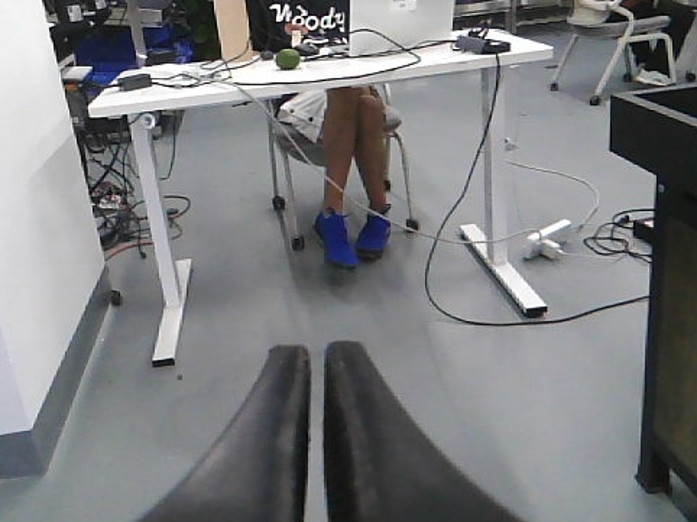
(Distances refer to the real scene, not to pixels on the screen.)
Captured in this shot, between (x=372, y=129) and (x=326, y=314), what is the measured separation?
674 millimetres

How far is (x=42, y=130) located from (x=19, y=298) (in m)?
0.535

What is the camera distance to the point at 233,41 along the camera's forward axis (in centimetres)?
217.9

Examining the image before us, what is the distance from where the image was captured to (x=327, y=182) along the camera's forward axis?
8.030ft

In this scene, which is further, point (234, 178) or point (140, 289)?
point (234, 178)

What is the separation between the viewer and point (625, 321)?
2.039 m

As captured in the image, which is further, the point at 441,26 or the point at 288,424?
the point at 441,26

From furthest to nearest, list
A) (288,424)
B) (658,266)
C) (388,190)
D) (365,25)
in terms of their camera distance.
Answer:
(388,190)
(365,25)
(658,266)
(288,424)

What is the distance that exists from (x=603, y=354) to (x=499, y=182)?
2.006 ft

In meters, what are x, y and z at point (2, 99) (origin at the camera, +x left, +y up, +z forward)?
(0.808, 0.378, 1.625)

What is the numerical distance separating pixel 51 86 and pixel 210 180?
1.593m

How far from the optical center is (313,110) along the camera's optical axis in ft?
8.158

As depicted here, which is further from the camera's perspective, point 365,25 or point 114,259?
point 114,259

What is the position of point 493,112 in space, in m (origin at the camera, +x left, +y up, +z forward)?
(-0.424, 0.438, 2.110)

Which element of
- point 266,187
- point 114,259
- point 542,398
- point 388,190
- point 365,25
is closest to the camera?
point 542,398

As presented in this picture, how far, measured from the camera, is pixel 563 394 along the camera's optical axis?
1.759m

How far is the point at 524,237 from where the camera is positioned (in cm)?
254.9

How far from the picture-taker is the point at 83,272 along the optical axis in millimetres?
2148

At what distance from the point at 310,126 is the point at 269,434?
2.470 m

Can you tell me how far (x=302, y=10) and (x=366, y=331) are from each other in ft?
3.316

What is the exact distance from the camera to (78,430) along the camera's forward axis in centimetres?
177.6

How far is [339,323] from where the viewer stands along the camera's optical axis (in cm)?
216.3

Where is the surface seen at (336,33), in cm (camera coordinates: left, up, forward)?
(3.9, 70.9, 220.4)
